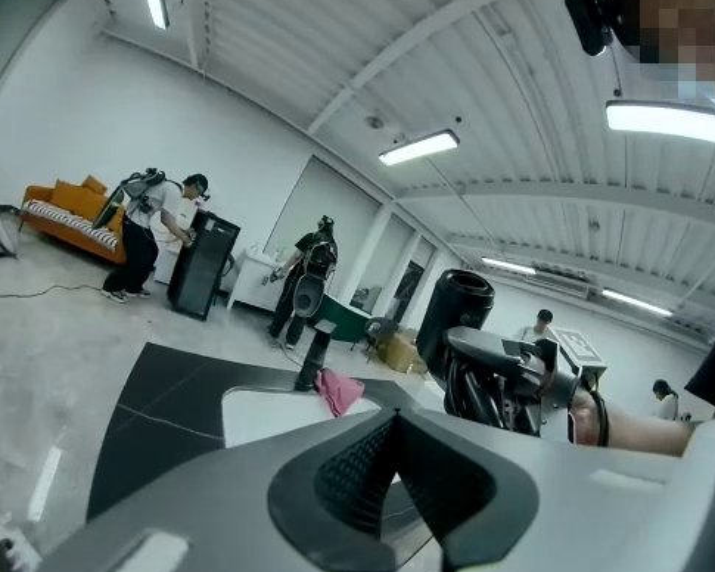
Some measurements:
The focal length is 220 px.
Let me know the depth of the dryer at x=466, y=333. Report lengths in meters. Roughly is fine.
=> approx. 0.2 m
Please tell me the depth of the spot at x=513, y=164 as seen from the camera. Report lengths in meters. Roughly is fine.
=> approx. 1.9 m
Taking 0.1 m as the threshold, is the spot at x=465, y=314 beyond it from the camera?
=> yes
Depth of the spot at x=235, y=195 from the viewer? Report lengths in meters. Roughly is fine.
=> approx. 2.9 m
Could you check which is nearer to the camera, the spot at x=255, y=140 or the spot at x=353, y=106?
=> the spot at x=353, y=106
